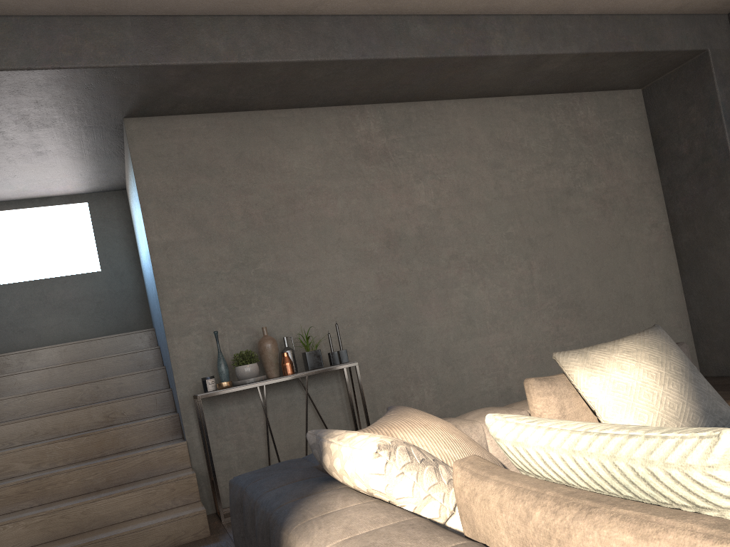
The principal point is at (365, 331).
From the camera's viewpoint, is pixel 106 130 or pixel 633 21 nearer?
pixel 106 130

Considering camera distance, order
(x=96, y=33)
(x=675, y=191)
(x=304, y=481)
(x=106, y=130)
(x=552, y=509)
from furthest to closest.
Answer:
(x=675, y=191) > (x=106, y=130) > (x=96, y=33) > (x=304, y=481) > (x=552, y=509)

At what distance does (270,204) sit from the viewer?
459 centimetres

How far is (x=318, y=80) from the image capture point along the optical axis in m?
4.31

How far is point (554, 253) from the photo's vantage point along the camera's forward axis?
17.7 feet

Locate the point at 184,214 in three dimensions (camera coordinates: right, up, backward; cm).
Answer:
(-125, 81, -437)

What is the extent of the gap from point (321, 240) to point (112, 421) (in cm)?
202

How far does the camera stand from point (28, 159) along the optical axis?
4.67 meters

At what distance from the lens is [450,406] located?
16.2ft

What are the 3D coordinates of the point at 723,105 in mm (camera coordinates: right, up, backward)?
(2965, 1873, -5211)

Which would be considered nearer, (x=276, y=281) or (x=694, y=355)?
(x=276, y=281)

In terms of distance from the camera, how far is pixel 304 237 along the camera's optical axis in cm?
465

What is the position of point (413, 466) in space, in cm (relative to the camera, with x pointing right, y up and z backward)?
(11, -30, -138)

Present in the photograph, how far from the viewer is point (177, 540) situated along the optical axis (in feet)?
11.9

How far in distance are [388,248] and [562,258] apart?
1.62m

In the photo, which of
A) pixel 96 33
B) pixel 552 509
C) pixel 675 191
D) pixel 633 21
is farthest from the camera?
pixel 675 191

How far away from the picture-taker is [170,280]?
430cm

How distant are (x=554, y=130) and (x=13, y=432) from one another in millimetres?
4922

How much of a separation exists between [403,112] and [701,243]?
9.57 feet

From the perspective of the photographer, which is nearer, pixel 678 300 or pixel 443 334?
pixel 443 334

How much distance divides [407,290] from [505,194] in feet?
4.09

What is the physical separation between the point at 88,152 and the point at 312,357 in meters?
2.34

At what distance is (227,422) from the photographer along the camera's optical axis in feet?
14.3
